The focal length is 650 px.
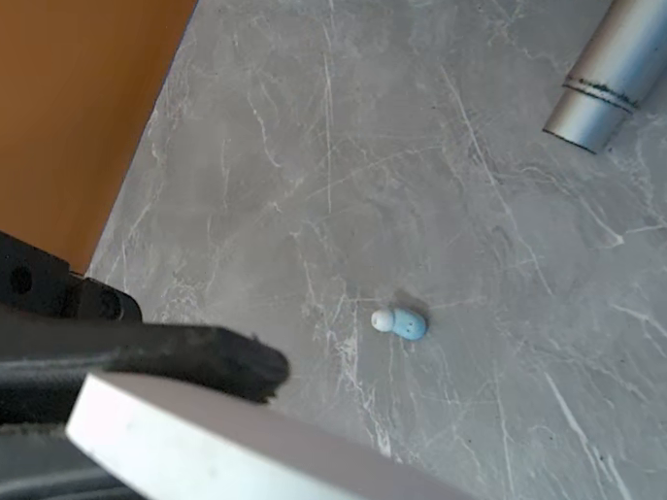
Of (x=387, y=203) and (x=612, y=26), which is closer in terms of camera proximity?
(x=612, y=26)

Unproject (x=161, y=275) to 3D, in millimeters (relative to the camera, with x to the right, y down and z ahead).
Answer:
(-155, 22, 586)

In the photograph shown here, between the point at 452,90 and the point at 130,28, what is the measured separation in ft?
1.247

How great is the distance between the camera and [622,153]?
374 mm

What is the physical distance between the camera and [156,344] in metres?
0.088

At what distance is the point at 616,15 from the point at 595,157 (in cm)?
6.2

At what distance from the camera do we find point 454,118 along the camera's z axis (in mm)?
434

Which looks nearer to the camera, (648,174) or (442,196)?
(648,174)

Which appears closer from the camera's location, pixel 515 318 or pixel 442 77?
pixel 515 318

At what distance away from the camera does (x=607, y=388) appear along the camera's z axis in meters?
0.356

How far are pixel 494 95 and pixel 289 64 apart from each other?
17.3 centimetres

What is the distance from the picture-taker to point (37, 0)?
58.9cm

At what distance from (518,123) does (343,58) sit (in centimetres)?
14.2

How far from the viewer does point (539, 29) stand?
16.30 inches

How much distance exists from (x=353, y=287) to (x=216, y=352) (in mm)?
364

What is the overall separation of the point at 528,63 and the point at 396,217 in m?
0.104

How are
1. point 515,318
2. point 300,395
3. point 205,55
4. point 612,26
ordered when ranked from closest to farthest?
point 612,26 → point 515,318 → point 300,395 → point 205,55

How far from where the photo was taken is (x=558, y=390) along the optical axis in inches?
14.43

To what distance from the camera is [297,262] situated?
486 millimetres

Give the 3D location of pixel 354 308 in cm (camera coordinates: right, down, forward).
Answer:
(0.8, 3.4, 44.7)

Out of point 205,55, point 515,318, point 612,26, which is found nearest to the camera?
point 612,26

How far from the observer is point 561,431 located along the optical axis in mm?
362

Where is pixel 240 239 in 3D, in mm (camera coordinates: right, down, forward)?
(-75, -8, 527)
